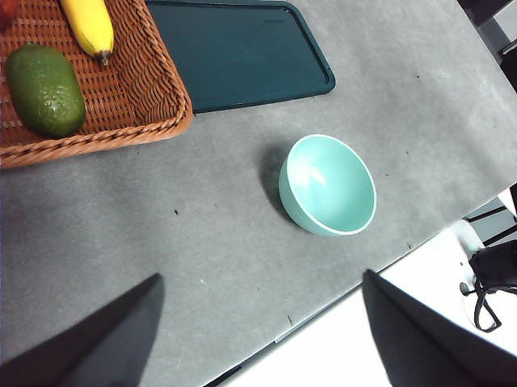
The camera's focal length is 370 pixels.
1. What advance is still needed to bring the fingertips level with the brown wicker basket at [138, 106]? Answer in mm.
~272 millimetres
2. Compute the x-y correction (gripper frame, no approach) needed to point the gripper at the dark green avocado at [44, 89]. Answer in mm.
left 171 millimetres, up 47 millimetres
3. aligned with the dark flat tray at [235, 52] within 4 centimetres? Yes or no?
no
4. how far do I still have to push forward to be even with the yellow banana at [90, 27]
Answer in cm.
~27.0 centimetres
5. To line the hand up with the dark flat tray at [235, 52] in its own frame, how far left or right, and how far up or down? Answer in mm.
left 39 millimetres, up 76 millimetres
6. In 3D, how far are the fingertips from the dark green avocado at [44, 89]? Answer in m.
~0.260 metres
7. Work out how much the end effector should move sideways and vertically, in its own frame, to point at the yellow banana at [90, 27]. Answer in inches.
left 6.4 inches, up 3.8 inches
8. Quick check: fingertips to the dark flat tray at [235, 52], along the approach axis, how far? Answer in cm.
~41.5 centimetres
